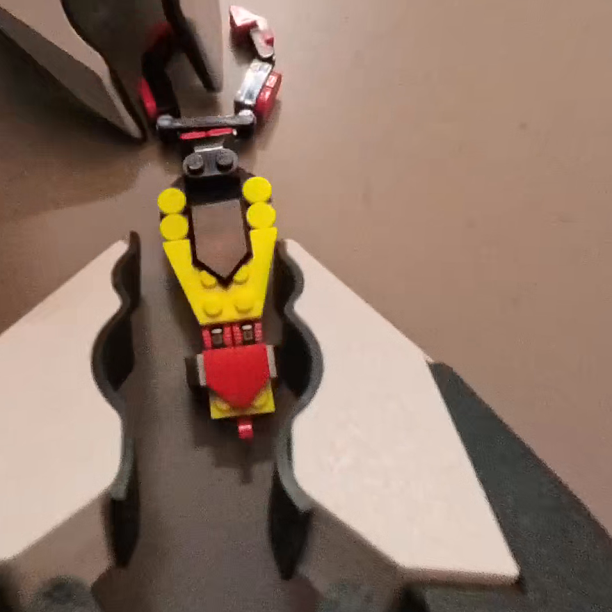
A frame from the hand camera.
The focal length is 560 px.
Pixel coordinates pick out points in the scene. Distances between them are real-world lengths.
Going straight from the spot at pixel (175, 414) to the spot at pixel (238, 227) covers 5.4 centimeters.
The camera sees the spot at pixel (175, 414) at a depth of 15.2 centimeters.
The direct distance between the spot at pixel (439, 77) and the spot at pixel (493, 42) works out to 2.2 centimeters.
